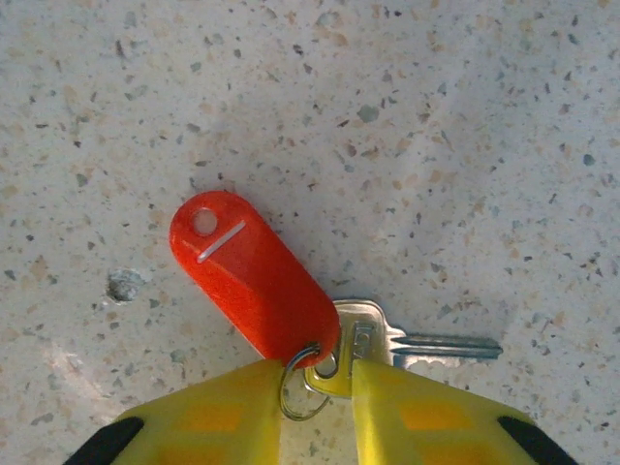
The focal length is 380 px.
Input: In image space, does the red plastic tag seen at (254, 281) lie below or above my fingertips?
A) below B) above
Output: B
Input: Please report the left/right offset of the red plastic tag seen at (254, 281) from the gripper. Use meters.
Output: 0.014 meters left.
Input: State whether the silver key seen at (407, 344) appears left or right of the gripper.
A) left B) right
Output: B
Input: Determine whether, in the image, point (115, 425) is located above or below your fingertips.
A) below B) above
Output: A
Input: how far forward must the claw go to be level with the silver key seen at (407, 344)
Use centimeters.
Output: 0.8 centimeters.
